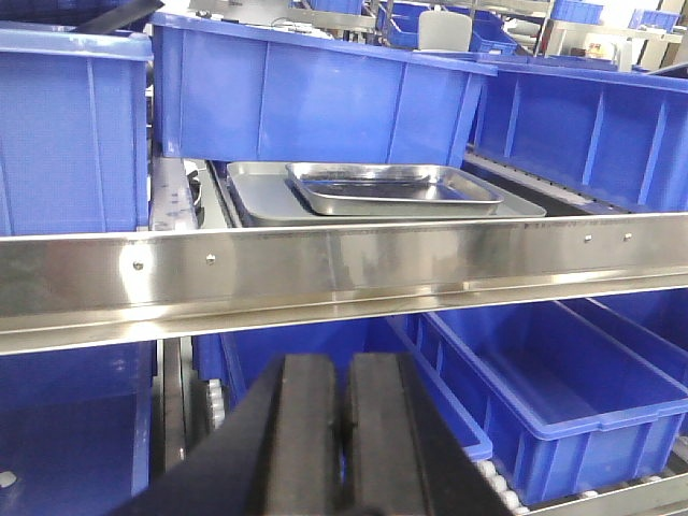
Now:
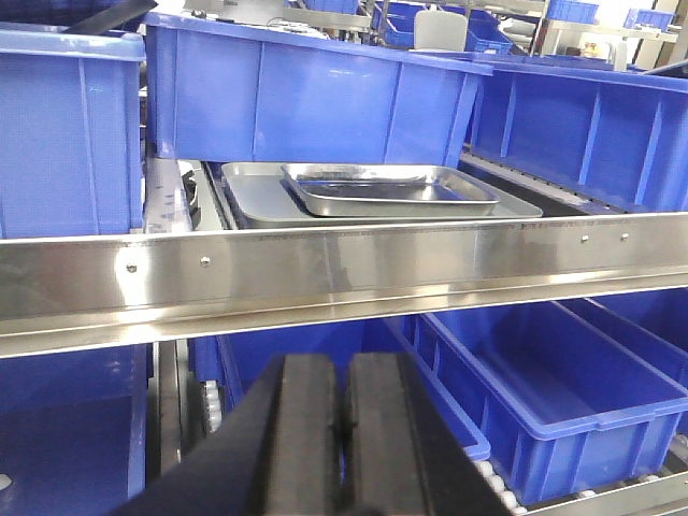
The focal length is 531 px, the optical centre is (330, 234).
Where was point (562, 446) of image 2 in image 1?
[565, 446]
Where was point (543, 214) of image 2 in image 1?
[546, 214]
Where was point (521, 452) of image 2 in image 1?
[524, 452]
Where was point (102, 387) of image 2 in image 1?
[107, 385]
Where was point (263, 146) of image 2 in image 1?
[268, 146]
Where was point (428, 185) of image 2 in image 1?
[432, 185]
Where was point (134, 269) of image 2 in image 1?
[141, 266]
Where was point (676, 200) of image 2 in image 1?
[679, 200]
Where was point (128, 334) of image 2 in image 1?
[133, 331]
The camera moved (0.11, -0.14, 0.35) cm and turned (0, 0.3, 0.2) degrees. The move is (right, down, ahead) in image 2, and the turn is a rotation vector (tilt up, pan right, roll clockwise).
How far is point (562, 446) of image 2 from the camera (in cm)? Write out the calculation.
Match in image 1: (565, 446)
Lens distortion: small
Without the rotation = (565, 446) rotated by (0, -0.3, -0.2) degrees = (562, 445)
Shift in y = 445 - 446 = -1 px, too small to triangulate
Depth ≈ 87.6 cm
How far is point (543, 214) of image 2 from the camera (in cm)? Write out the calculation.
Match in image 1: (546, 214)
Lens distortion: small
Without the rotation = (546, 214) rotated by (0, -0.3, -0.2) degrees = (543, 213)
Shift in y = 213 - 214 = -1 px, too small to triangulate
Depth ≈ 67.4 cm
